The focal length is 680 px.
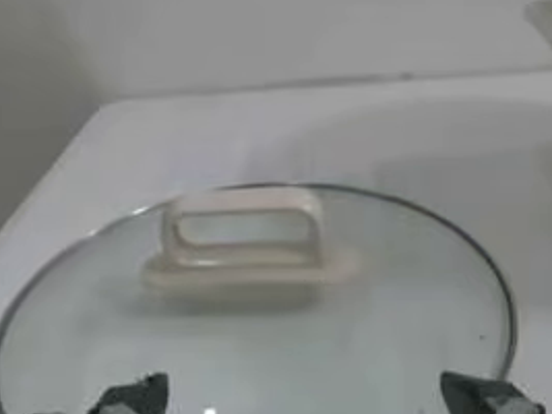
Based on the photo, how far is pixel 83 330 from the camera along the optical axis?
0.378 metres

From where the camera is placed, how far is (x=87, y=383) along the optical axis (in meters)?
0.342

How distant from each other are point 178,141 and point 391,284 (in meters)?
0.288

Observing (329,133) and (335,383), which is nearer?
(335,383)

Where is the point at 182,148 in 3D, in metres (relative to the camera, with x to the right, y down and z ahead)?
(-0.082, -0.051, 0.600)

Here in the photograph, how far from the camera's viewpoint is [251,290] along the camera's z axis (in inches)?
15.63

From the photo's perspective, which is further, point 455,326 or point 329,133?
point 329,133

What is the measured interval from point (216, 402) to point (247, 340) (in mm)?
45

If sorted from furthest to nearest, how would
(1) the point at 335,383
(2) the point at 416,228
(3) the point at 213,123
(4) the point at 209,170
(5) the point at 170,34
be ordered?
1. (5) the point at 170,34
2. (3) the point at 213,123
3. (4) the point at 209,170
4. (2) the point at 416,228
5. (1) the point at 335,383

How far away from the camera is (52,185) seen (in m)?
0.554

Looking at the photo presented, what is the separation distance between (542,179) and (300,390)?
26.8 centimetres

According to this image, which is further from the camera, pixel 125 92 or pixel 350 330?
pixel 125 92

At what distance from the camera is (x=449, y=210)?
1.522 ft

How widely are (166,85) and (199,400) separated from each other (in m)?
0.463

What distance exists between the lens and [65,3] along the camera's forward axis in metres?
0.693

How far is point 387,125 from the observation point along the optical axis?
0.603 m

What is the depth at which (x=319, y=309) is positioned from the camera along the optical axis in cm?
37.6

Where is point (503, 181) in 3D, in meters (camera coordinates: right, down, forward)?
(0.165, -0.019, 0.494)

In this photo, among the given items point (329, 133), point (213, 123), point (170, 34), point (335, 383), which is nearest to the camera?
point (335, 383)

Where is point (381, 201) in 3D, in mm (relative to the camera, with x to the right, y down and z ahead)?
(73, -3, 473)

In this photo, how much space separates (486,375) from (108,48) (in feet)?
1.756

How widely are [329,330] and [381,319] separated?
0.095 ft

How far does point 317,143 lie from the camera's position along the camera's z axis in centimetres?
57.9
